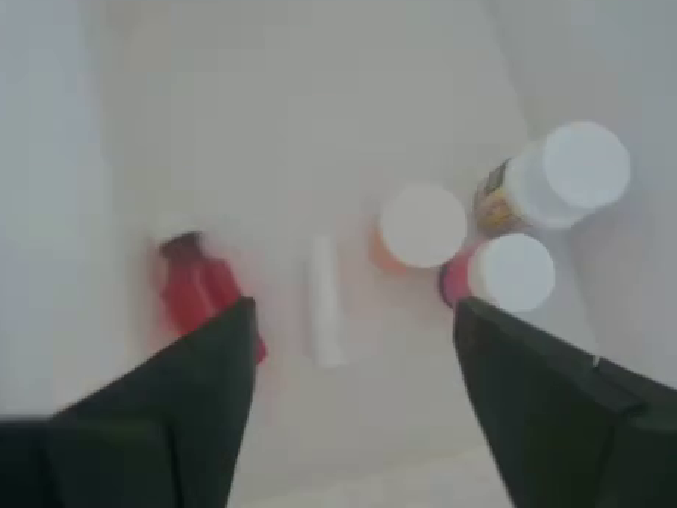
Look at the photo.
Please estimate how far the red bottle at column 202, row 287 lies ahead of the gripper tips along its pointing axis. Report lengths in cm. Measured along the approach axis, the fingertips are short of the red bottle at column 202, row 287 by 16.5 cm.
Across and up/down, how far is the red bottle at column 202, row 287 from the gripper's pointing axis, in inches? To center the red bottle at column 202, row 287 on the tool axis, the gripper moves 3.1 in to the left and 2.8 in down.
